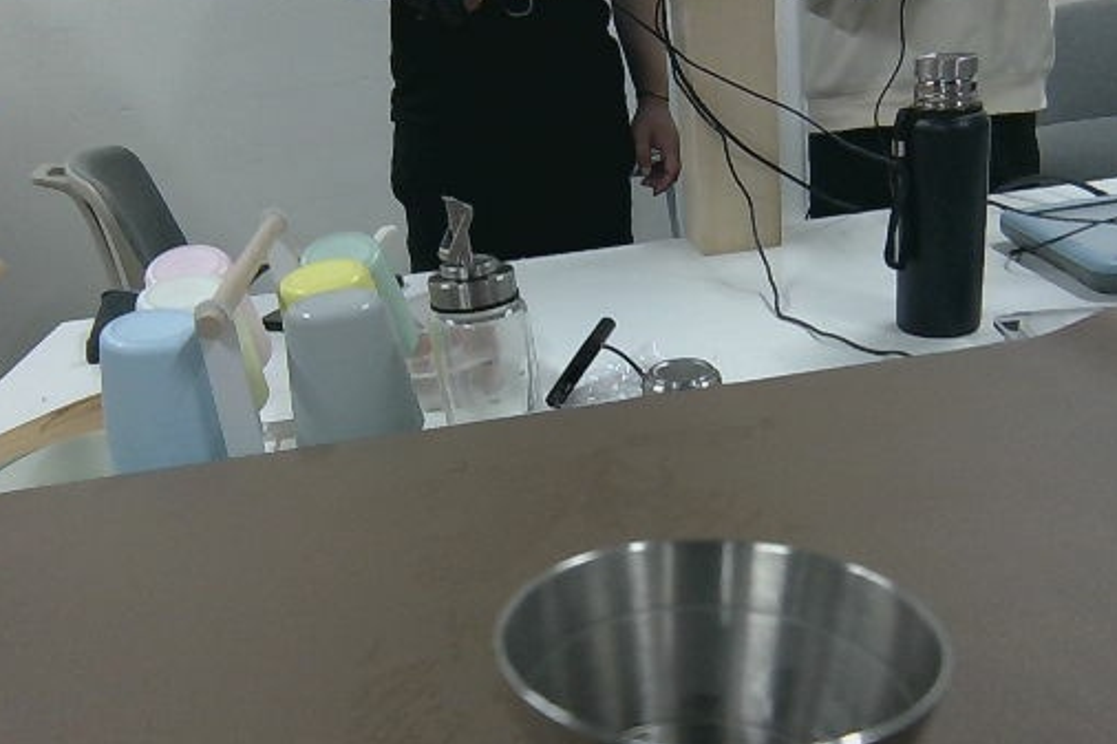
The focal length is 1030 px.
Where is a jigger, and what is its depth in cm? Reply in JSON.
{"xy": [731, 696], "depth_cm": 22.3}
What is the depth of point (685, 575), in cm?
22.7
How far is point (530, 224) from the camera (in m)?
1.55
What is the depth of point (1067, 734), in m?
0.30
